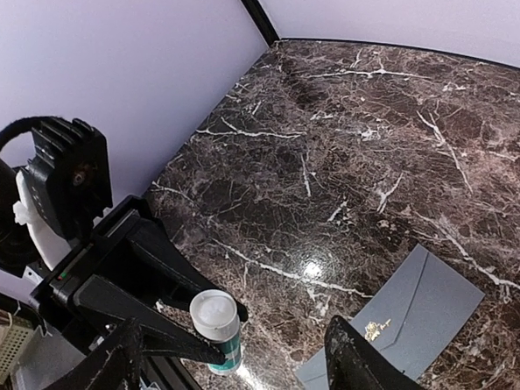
> Swiping the envelope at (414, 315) toward the gripper: left or right, from the camera's view?
Left.
> Suppose the gripper grabbed at its current spot and missed the envelope; from the camera's view, was the miss to the right or left of the envelope?
Left.
